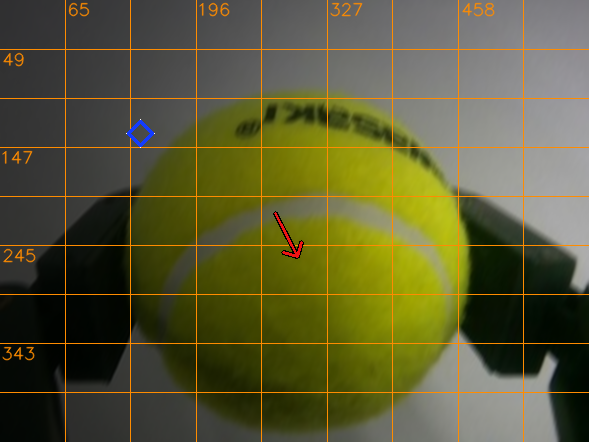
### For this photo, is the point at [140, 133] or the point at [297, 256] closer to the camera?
The point at [297, 256]

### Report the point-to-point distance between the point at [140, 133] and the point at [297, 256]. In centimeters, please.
Around 14.2cm

